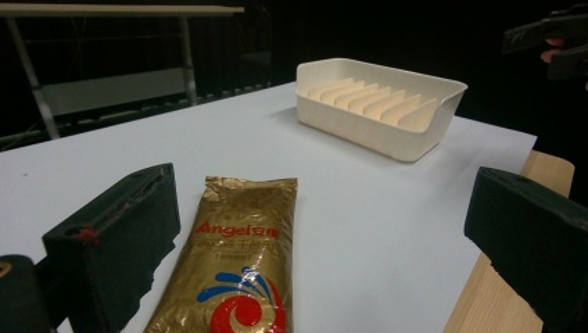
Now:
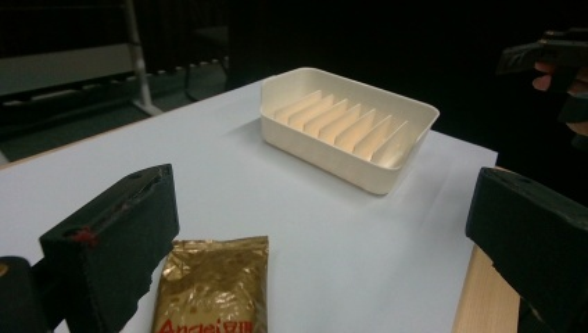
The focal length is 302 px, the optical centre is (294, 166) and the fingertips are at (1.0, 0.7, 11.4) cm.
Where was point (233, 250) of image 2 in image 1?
[265, 188]
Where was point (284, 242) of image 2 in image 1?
[313, 193]
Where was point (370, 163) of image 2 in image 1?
[397, 127]
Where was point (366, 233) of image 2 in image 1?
[392, 190]
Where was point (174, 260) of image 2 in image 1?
[213, 188]
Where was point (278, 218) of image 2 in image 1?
[308, 177]
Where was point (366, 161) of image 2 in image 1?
[393, 126]
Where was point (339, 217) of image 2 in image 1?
[366, 176]
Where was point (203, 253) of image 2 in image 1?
[238, 189]
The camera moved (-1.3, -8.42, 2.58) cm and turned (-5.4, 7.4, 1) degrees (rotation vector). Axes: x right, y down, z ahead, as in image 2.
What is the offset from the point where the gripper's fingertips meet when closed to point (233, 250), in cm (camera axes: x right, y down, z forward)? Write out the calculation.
Same point in image 1: (265, 188)
Lens distortion: small
With the camera's turn undone = (265, 188) rotated by (5.4, -7.4, -1) degrees = (225, 160)
Disparity in y = 160 - 250 = -90 px
Pixels from centre = 160 - 166 = -6 px
Depth = (focal length * move down - pixels from centre * move ahead) / disparity = (302 * (-8.42) - (-6) * 2.58) / (-90) = (-2542.84 - (-15.48)) / (-90) = -2527.36 / (-90) = 28.1 cm
Right of the camera = (x - centre x) * depth / focal length = (233 - 294) * 28.1 / 302 = -5.7 cm
Down from the camera = (y - centre y) * depth / focal length = (250 - 166) * 28.1 / 302 = 7.8 cm
Offset = (right, down, depth) - fingertips = (-5.7, 7.8, 28.1) - (1.0, 0.7, 11.4) = (-6.7, 7.1, 16.7) cm
Between the fingers? no
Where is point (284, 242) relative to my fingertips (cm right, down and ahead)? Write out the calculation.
Same point in image 1: (313, 193)
Lens distortion: small
With the camera's turn undone = (313, 193) rotated by (5.4, -7.4, -1) degrees = (274, 164)
Disparity in y = 164 - 242 = -78 px
Pixels from centre = 164 - 166 = -2 px
Depth = (focal length * move down - pixels from centre * move ahead) / disparity = (302 * (-8.42) - (-2) * 2.58) / (-78) = (-2542.84 - (-5.16)) / (-78) = -2537.68 / (-78) = 32.5 cm
Right of the camera = (x - centre x) * depth / focal length = (284 - 294) * 32.5 / 302 = -1.1 cm
Down from the camera = (y - centre y) * depth / focal length = (242 - 166) * 32.5 / 302 = 8.2 cm
Offset = (right, down, depth) - fingertips = (-1.1, 8.2, 32.5) - (1.0, 0.7, 11.4) = (-2.1, 7.5, 21.1) cm
Between the fingers? no
